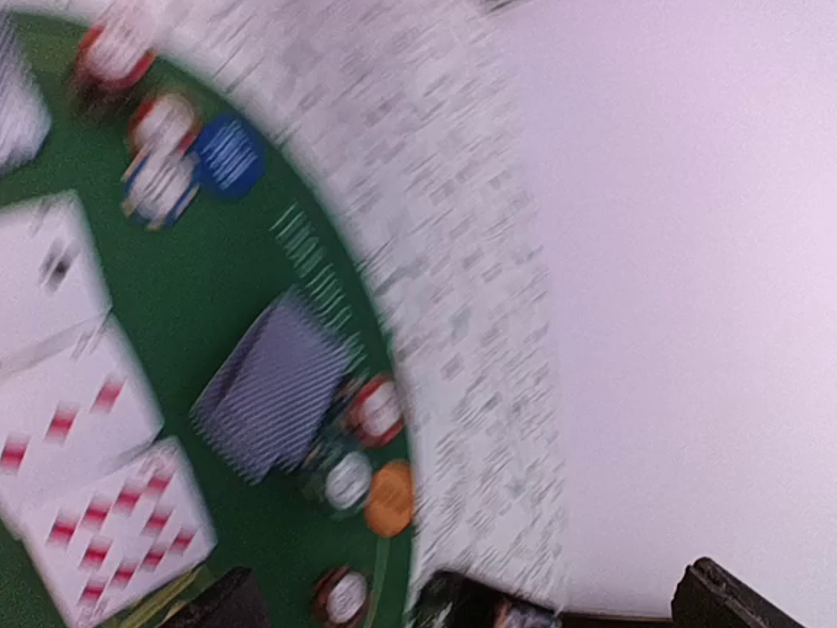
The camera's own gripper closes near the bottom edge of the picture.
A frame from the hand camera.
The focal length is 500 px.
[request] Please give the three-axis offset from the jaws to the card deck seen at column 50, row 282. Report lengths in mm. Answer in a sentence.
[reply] The move is 196mm left, 39mm up and 109mm forward.
